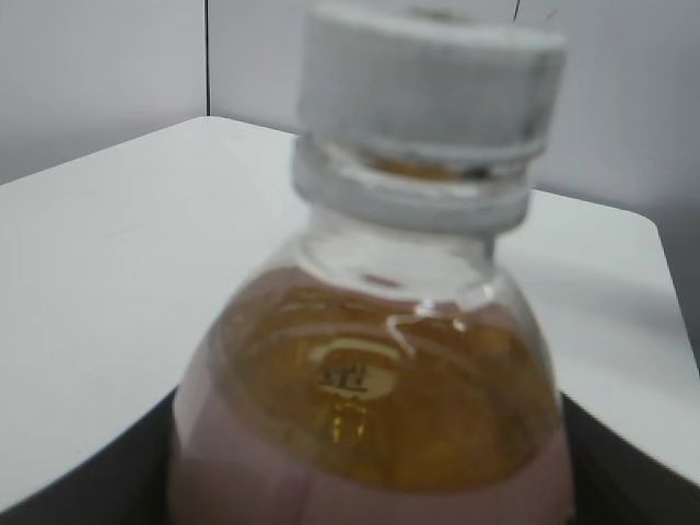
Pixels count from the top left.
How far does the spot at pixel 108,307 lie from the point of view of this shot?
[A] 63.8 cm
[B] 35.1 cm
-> B
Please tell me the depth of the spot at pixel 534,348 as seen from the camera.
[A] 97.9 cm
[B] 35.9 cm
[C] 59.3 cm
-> B
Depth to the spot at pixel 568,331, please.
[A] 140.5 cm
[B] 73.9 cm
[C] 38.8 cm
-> C
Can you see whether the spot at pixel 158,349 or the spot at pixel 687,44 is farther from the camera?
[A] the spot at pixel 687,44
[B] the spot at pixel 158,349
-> A
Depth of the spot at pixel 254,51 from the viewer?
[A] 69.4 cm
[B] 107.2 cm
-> A
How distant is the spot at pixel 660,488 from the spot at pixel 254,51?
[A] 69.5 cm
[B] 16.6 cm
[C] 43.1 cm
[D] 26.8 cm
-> A
